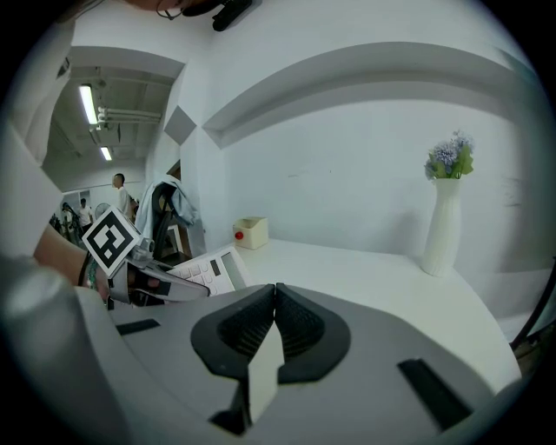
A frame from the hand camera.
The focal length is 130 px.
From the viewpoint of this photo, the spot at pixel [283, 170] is 62.3 cm away.
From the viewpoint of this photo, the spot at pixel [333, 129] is 45.7 cm away.
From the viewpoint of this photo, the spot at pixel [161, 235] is 40.2 cm away.
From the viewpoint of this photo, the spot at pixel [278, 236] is 70.8 cm away.
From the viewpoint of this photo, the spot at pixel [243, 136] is 73.0 cm away.
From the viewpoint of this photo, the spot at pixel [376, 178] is 40.8 cm away.
